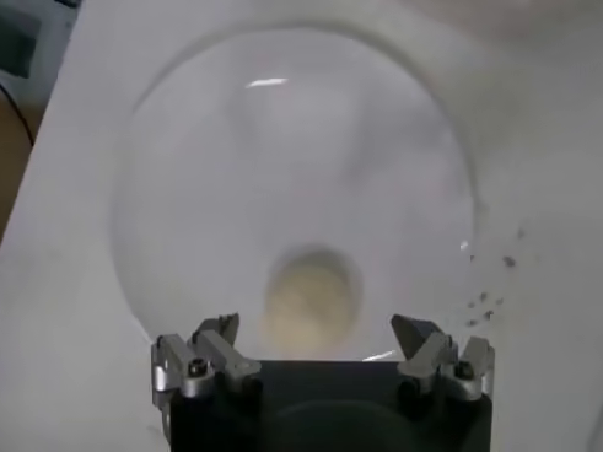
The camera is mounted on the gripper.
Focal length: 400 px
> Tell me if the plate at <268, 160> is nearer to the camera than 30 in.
Yes.
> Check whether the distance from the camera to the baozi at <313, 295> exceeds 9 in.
Yes.
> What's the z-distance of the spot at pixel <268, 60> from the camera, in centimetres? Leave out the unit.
33
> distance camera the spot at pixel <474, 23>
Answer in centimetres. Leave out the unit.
37
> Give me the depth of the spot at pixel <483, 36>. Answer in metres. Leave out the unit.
0.37
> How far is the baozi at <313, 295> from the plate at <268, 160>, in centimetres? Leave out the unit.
13
